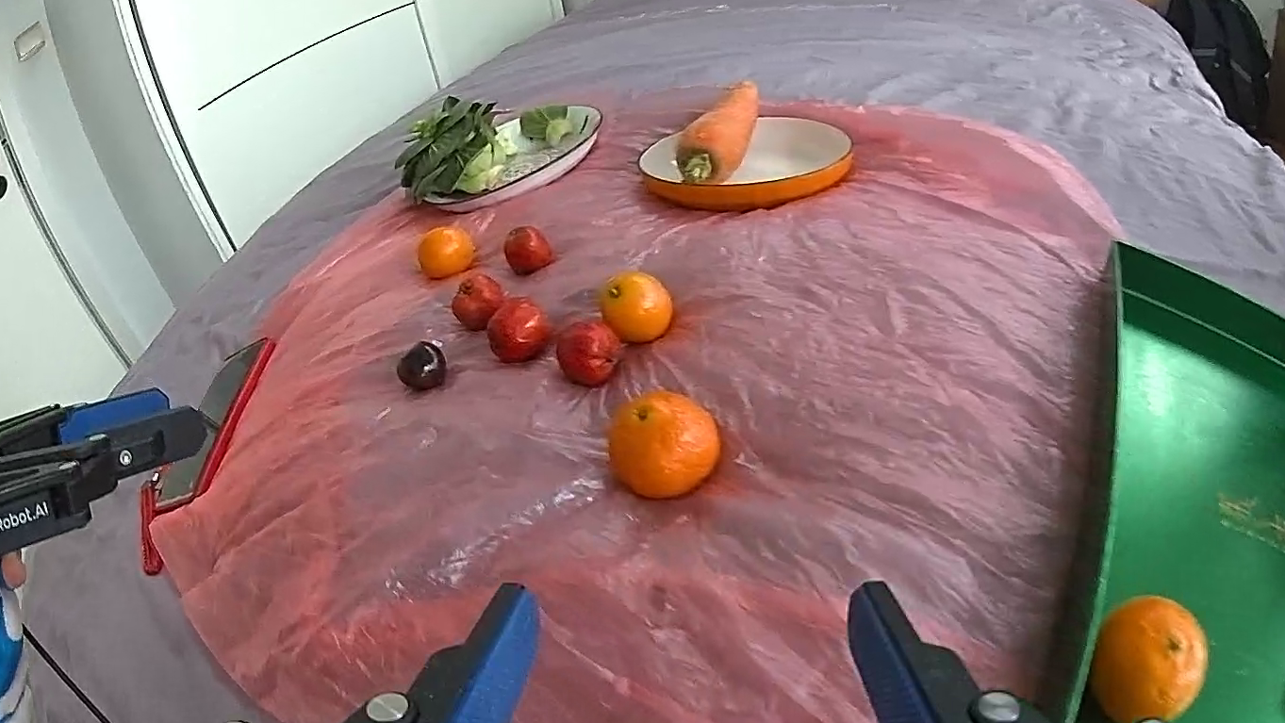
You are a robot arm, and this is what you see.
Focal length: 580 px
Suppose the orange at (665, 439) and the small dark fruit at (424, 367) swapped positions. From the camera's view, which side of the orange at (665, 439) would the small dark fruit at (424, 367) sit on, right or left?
right
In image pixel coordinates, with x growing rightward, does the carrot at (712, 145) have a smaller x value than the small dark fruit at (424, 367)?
no
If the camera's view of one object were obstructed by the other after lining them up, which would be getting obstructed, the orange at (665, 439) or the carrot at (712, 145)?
the carrot
